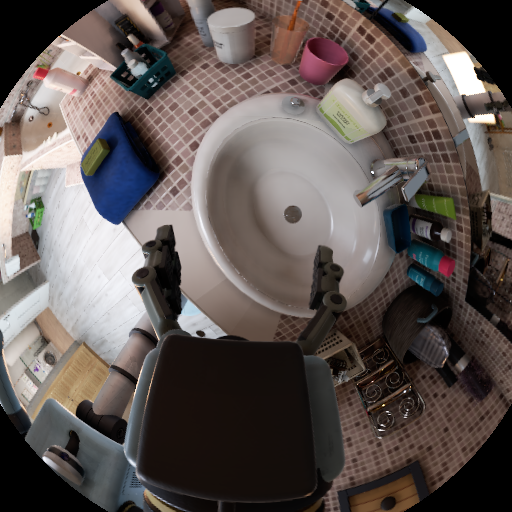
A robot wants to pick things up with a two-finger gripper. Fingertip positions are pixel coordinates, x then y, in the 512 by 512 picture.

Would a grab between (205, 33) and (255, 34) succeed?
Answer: Yes

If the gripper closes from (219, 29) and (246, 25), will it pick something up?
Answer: No

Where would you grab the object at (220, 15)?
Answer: [[207, 31], [258, 25]]

